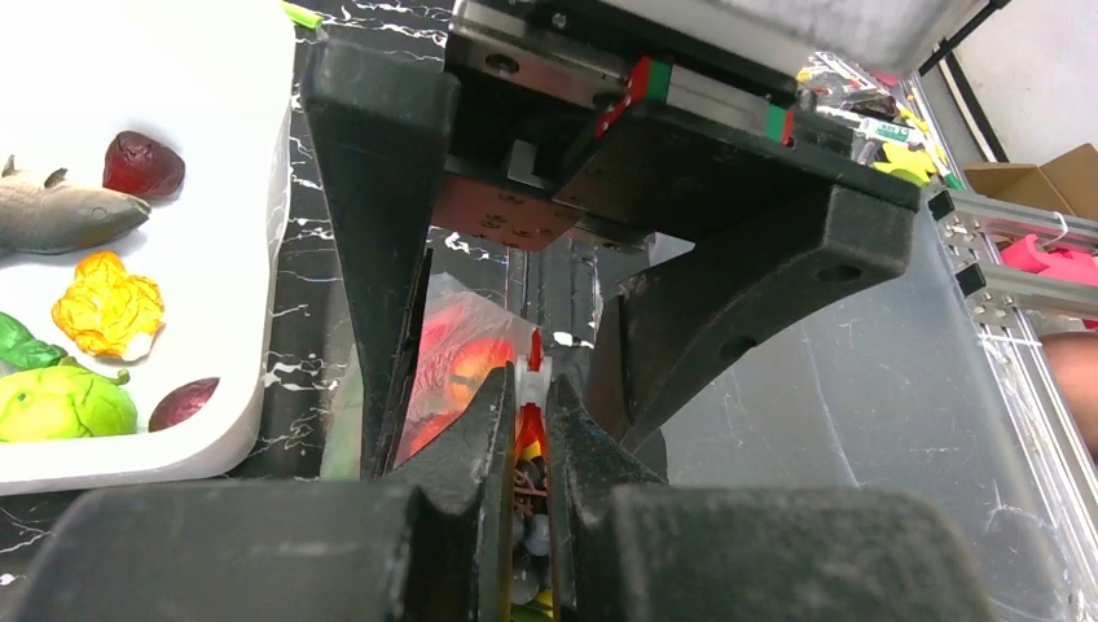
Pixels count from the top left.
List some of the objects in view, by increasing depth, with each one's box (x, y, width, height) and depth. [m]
1. green toy pepper: [0, 364, 137, 78]; 0.302 m
2. orange crumpled toy: [52, 251, 112, 112]; 0.370 m
3. gray toy fish: [0, 156, 151, 101]; 0.375 m
4. white plastic tray: [0, 0, 295, 495]; 0.401 m
5. clear plastic bin: [662, 211, 433, 410]; 0.543 m
6. pink plastic clamp: [1001, 235, 97, 94]; 0.669 m
7. cardboard box: [965, 144, 133, 76]; 1.812 m

